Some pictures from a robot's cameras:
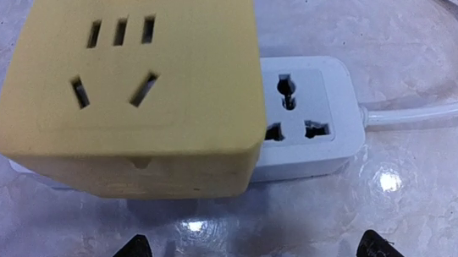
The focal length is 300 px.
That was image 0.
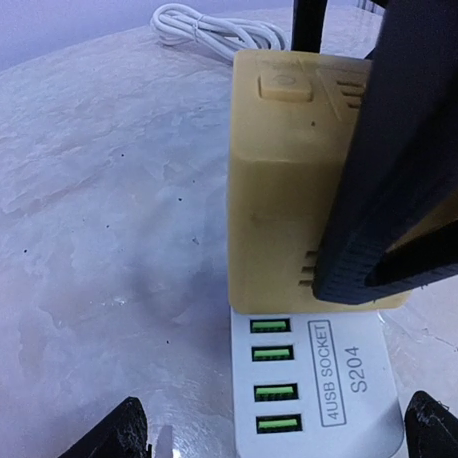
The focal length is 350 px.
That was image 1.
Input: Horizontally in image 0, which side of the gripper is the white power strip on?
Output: right
